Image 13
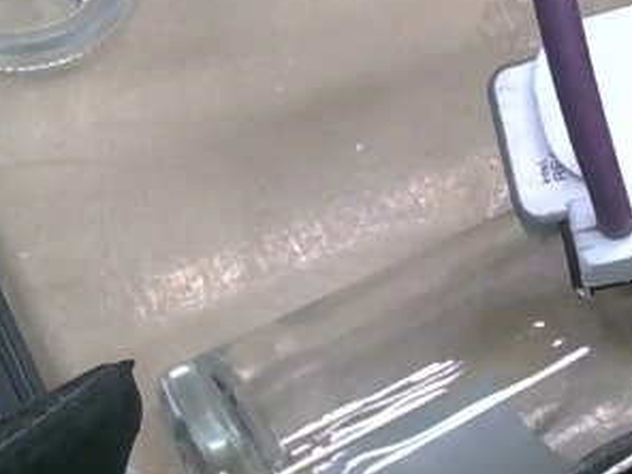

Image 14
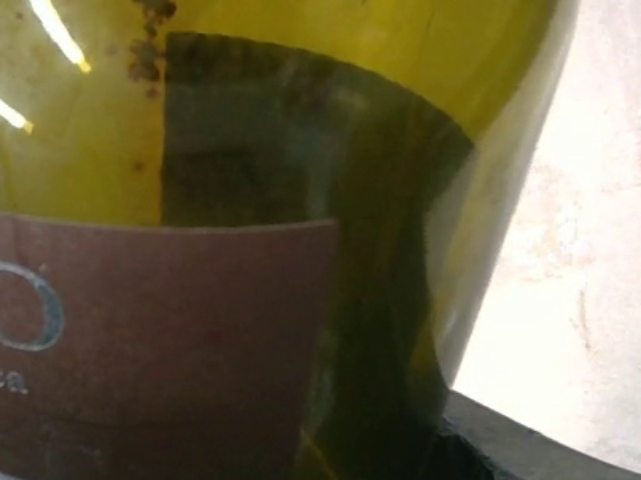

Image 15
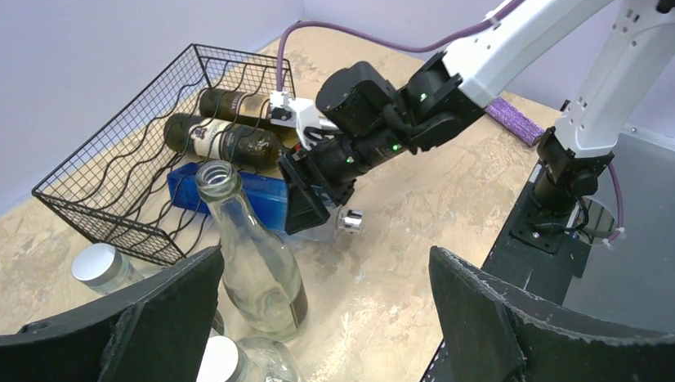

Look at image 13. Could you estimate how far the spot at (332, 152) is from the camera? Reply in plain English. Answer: It's roughly 35.6 cm from the lens.
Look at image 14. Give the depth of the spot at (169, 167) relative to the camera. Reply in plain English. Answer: 4.8 cm from the camera.
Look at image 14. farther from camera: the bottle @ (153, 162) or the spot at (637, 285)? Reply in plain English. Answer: Farther: the spot at (637, 285)
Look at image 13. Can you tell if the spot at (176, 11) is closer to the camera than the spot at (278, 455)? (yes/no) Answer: no
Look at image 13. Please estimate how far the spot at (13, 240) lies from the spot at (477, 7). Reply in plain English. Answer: approx 20.1 cm
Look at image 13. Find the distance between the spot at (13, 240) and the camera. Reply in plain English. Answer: Approximately 33.1 cm.
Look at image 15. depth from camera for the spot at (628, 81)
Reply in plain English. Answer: The depth is 36.9 cm.
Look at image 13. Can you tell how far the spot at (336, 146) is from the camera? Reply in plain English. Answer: Close to 35.7 cm.
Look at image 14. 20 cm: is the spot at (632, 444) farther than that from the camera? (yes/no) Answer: yes
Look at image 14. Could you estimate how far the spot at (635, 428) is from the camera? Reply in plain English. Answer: 39.2 cm from the camera.
